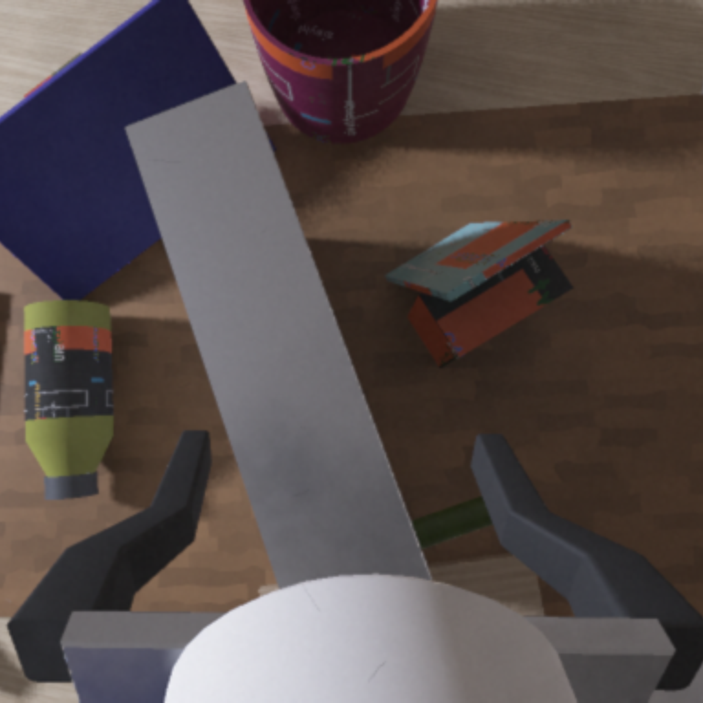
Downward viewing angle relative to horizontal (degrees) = 83
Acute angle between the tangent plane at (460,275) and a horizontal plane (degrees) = 67
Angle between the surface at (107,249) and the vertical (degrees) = 41
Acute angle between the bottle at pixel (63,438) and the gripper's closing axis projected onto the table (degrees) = 85
